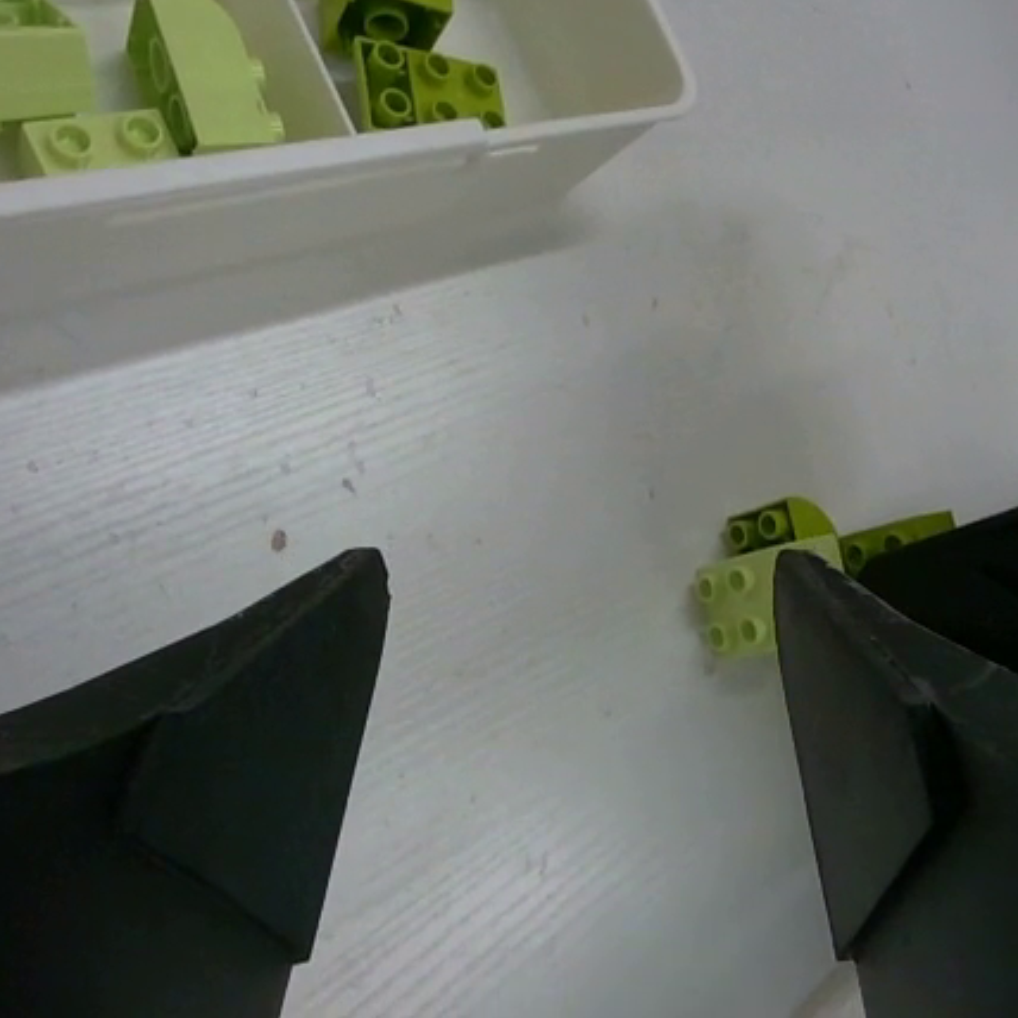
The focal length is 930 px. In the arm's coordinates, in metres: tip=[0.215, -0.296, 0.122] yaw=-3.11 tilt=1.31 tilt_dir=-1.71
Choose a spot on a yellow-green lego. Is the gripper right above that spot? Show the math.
Yellow-green lego: at (8, 60)
Where the gripper would land: (360, 669)
Offset right in the image ≈ -0.104 m
Offset up in the image ≈ 0.116 m
Image right, in the arm's axes = (cos(yaw), sin(yaw)) = (cos(-3.11), sin(-3.11)) = (-1.000, -0.032)
Image up, in the arm's axes = (-sin(yaw), cos(yaw)) = (0.032, -1.000)
Move = offset right × image right + offset up × image up = -0.104 × (-1.000, -0.032) + 0.116 × (0.032, -1.000) = (0.108, -0.113) m
Target = tip + move = (0.215, -0.296) + (0.108, -0.113) = (0.323, -0.409) m
Distance to move = √(0.108² + (-0.113)²) = 0.156 m
Lined up (within 0.02 m)? 0.156 ≥ 0.02, so no
